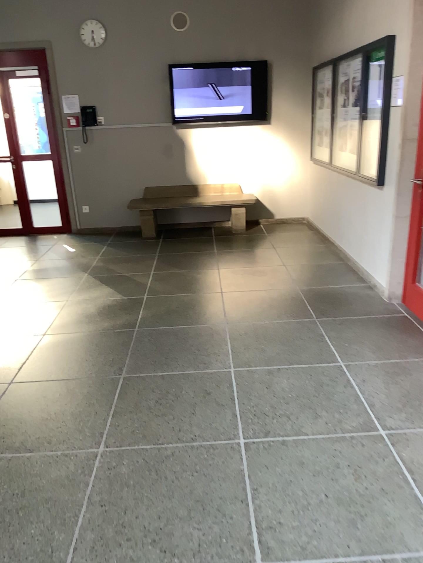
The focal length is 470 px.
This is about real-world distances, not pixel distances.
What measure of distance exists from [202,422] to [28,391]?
1.11 m

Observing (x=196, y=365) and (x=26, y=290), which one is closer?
(x=196, y=365)

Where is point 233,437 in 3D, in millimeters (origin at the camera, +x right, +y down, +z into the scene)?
(104, 779, 2312)

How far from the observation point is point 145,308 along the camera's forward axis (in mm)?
3951

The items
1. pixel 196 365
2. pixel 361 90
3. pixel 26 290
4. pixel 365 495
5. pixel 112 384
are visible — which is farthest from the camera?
pixel 26 290

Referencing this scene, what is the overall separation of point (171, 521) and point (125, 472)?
0.36 metres

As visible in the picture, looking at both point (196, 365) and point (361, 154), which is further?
point (361, 154)

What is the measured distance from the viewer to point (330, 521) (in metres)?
1.81

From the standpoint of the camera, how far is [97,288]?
175 inches

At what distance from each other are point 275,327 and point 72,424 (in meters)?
1.62

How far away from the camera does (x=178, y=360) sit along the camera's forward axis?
3062 mm

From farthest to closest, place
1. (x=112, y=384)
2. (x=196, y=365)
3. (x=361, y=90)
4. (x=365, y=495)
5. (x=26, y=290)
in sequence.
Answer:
(x=26, y=290) → (x=361, y=90) → (x=196, y=365) → (x=112, y=384) → (x=365, y=495)

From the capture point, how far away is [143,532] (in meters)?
1.80

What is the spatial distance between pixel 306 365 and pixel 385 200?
1658 millimetres

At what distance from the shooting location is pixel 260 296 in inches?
160

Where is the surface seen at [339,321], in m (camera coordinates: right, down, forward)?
(0.96, 0.31, 3.53)

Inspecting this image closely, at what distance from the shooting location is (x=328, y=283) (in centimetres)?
427

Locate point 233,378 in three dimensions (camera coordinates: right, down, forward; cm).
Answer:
(13, 60, 283)

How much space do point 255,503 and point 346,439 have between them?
594 mm

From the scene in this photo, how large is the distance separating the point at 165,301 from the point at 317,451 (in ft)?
7.10

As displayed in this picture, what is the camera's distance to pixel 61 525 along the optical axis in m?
1.86

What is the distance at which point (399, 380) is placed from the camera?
2.72m

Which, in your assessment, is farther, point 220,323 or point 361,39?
point 361,39
